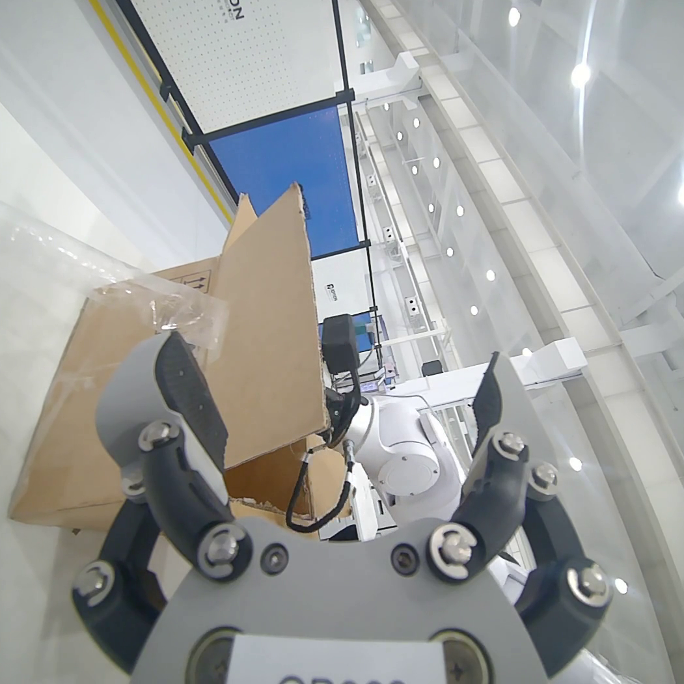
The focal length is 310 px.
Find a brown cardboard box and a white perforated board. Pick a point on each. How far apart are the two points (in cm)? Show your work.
Brown cardboard box: at (265, 372), depth ≈ 21.7 cm
White perforated board: at (239, 60), depth ≈ 171.0 cm
Difference across the image ≈ 173.1 cm
Depth difference = 171.0 - 21.7 = 149.3 cm
Straight-line distance = √(difference across the image² + depth difference²) = √(173.1² + 149.3²) = 228.6 cm
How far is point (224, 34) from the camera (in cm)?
158.6
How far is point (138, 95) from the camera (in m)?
1.618
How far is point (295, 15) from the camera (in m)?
1.567
